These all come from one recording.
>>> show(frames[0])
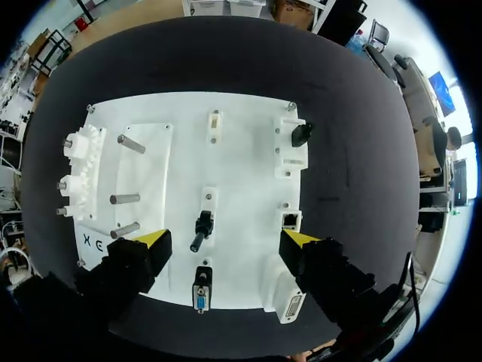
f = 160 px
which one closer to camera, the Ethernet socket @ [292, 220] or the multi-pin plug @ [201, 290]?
The multi-pin plug.
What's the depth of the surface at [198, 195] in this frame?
153 millimeters.
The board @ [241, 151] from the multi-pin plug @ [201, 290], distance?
134 millimeters.
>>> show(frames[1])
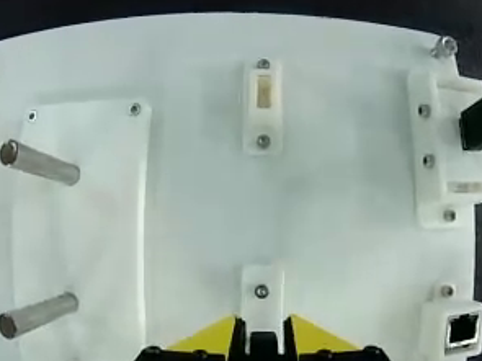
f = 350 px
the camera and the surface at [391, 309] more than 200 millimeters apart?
No.
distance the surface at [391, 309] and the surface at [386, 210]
41 millimeters.
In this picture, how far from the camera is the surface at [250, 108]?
120 millimeters.
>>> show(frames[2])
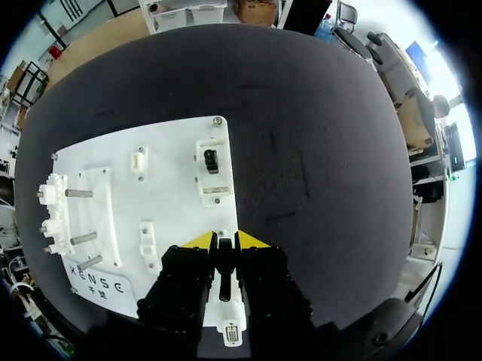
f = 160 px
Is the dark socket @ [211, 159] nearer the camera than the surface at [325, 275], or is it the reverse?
The dark socket @ [211, 159].
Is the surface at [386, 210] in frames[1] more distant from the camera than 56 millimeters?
Yes.
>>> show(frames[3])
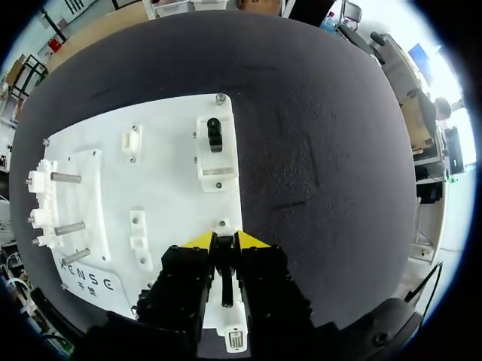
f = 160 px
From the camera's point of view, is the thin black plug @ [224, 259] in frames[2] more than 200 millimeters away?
No.
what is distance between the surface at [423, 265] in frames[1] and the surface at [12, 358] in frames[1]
190 millimeters.
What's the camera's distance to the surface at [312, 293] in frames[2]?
153 millimeters.
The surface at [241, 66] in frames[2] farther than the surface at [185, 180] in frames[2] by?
33 millimeters.
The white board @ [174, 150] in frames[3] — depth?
131 millimeters.
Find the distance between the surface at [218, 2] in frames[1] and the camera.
152 millimeters.
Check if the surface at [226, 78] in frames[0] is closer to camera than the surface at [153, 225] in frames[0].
No.
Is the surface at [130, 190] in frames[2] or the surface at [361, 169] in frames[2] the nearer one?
The surface at [130, 190] in frames[2].
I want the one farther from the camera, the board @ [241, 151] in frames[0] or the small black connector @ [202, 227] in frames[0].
The board.
